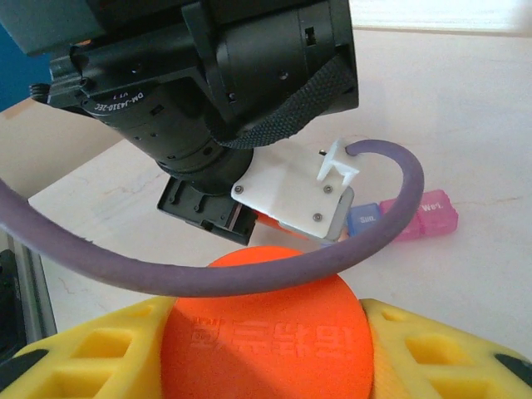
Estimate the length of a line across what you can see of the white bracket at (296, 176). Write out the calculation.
Physical size ≈ 7.1 cm
Opposite edges: (252, 160), (352, 198)
Apparent size = √((352 − 252)² + (198 − 160)²) = 107 px
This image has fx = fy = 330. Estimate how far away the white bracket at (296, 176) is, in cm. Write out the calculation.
Distance = focal length × physical size ÷ apparent size = 330 × 7.1 ÷ 107 = 21.9 cm
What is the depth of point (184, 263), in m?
0.354
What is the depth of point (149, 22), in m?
0.128
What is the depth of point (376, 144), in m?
0.166
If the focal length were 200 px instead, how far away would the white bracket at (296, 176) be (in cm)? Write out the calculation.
Distance = focal length × physical size ÷ apparent size = 200 × 7.1 ÷ 107 = 13.3 cm
